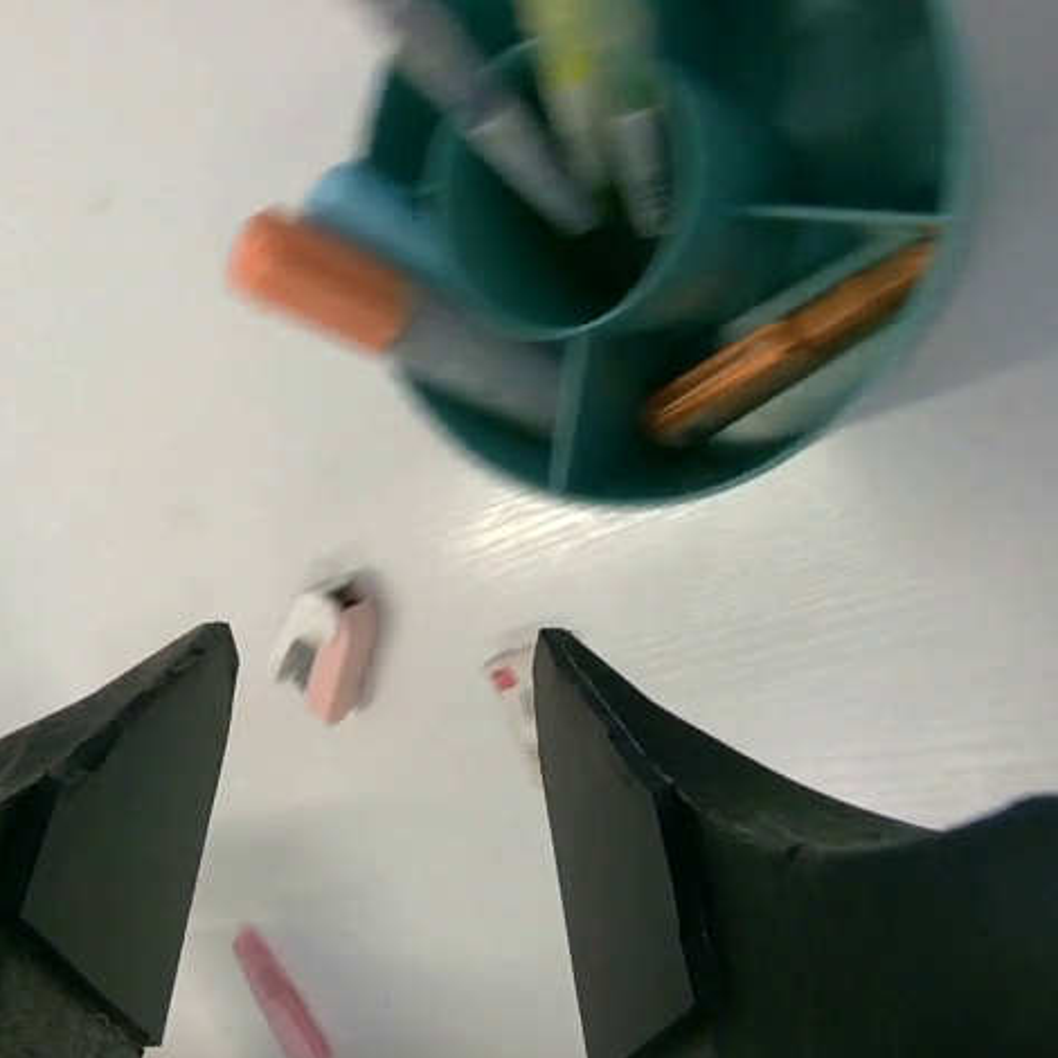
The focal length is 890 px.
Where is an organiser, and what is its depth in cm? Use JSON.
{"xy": [816, 113], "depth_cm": 23.6}
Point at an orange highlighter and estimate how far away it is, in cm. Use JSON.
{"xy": [296, 269], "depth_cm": 22.0}
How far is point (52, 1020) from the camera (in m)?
0.079
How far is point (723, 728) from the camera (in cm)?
31.5
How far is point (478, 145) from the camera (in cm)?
19.9
